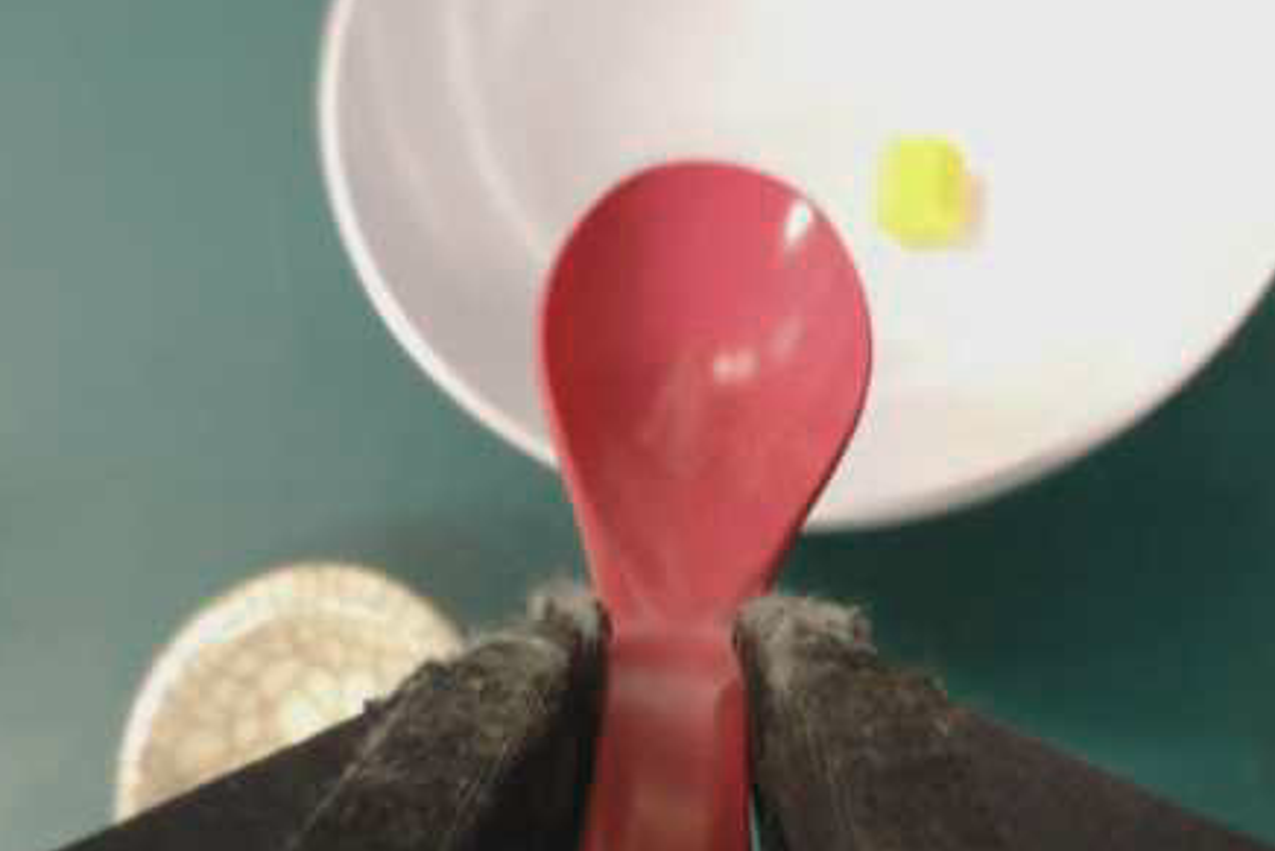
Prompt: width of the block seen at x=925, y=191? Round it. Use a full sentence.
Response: The block seen at x=925, y=191 measures 2 centimeters across.

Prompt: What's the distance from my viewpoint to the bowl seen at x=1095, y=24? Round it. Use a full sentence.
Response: The camera sees the bowl seen at x=1095, y=24 at a depth of 34 centimeters.

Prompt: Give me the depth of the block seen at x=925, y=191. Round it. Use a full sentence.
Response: The estimated depth of the block seen at x=925, y=191 from the camera is 34 centimeters.

